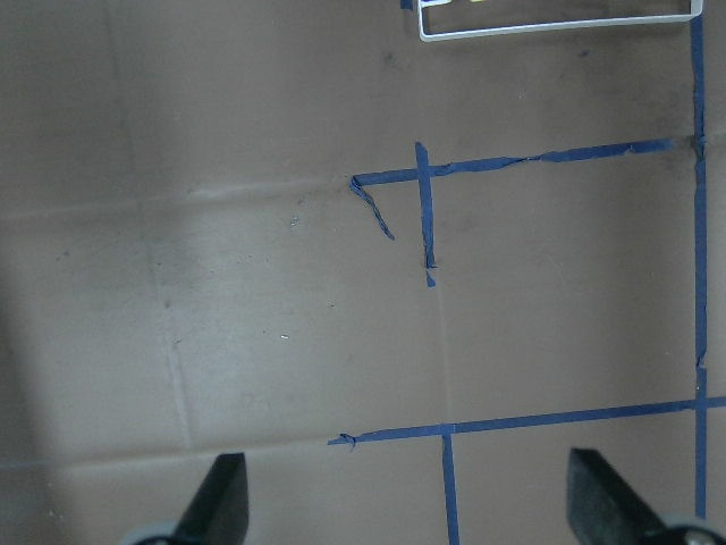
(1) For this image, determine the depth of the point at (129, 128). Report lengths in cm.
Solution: 46.1 centimeters
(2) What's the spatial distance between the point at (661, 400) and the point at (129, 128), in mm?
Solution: 544 millimeters
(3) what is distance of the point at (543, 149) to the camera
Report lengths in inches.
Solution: 18.0 inches
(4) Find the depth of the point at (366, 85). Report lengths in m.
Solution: 0.451 meters
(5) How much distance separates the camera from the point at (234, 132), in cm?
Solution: 46.0 centimeters
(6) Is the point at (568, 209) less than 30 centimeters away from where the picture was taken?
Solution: No
